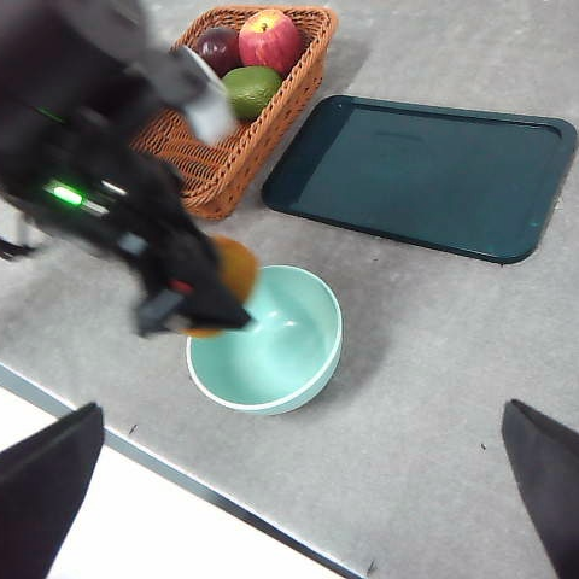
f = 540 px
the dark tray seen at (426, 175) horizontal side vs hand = Right
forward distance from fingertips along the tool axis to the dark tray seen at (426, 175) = 40.7 centimeters
